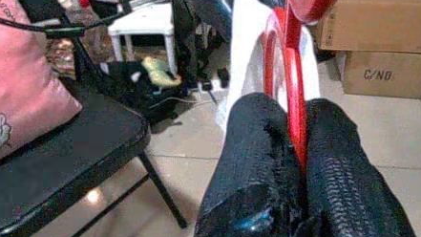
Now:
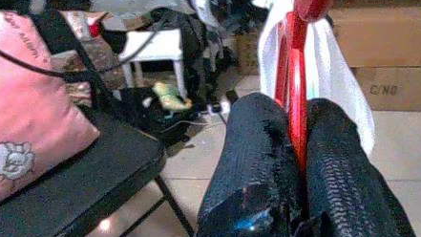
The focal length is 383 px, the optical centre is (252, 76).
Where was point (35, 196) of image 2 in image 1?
[11, 169]
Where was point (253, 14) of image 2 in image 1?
moved
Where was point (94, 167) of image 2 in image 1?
[74, 142]
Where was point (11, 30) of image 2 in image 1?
out of view
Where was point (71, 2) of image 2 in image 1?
moved
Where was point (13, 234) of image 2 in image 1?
out of view
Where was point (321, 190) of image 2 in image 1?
on the gripper
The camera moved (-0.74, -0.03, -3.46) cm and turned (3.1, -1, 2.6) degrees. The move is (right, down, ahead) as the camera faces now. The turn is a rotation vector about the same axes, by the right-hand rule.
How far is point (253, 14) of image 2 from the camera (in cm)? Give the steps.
In image 1: it moved, so can't triangulate
Depth by eye ≈ 36.8 cm
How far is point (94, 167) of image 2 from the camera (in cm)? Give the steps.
In image 1: (74, 142)
Lens distortion: small
Corrected for the turn = (74, 142) rotated by (-3.1, 1, -2.6) degrees = (84, 171)
Shift in x = 84 − 94 = -10 px
Pixels from centre = 84 − 252 = -168 px
Depth = (focal length × move right − pixels from centre × move ahead) / shift = (383 × (-0.74) − (-168) × (-3.46)) / (-10) = (-283.42 − 581.28) / (-10) = -864.7 / (-10) = 86.5 cm
